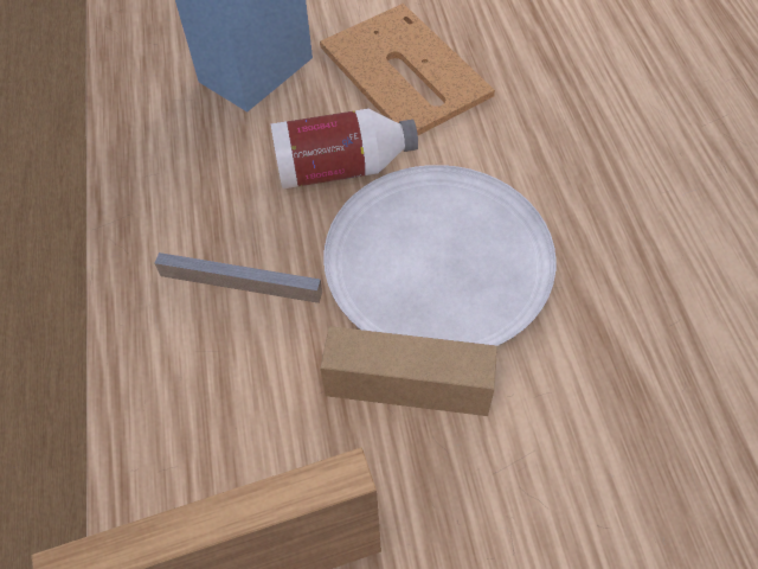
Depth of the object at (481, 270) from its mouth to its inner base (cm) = 1 centimeter
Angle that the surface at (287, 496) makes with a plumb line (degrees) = 90°
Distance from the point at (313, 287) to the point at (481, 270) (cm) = 15 centimeters
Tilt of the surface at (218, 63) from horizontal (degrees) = 90°
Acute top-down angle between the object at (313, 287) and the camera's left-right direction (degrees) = 12°
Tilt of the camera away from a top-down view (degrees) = 32°
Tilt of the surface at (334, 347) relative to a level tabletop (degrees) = 0°
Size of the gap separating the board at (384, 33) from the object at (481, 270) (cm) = 5 centimeters
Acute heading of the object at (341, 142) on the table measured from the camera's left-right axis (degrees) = 11°
